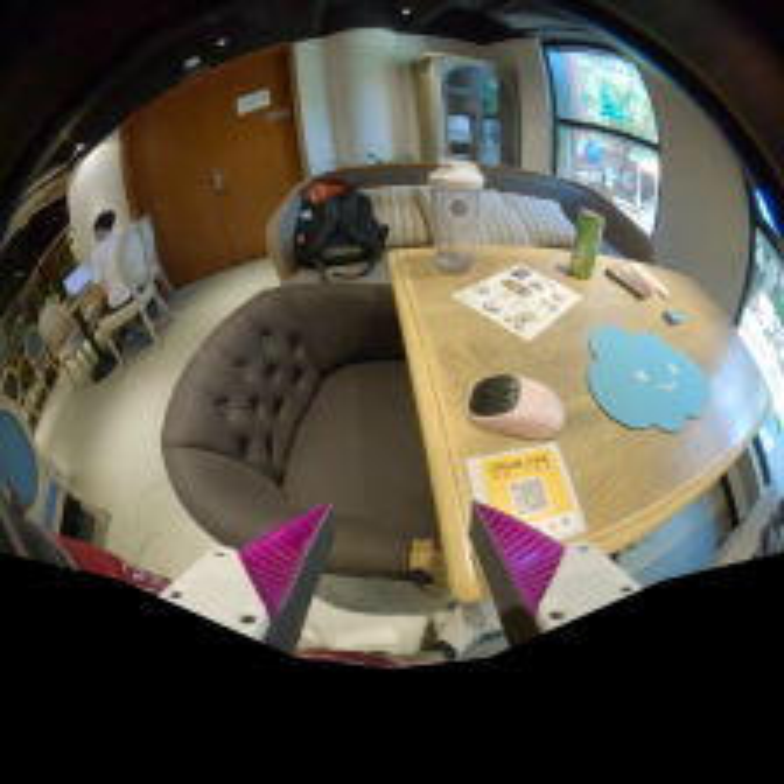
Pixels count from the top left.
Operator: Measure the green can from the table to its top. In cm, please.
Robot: 13.6 cm
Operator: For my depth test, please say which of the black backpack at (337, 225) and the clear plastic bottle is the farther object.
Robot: The black backpack
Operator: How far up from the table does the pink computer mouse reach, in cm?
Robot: 3.7 cm
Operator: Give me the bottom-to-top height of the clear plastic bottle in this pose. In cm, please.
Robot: 20.1 cm
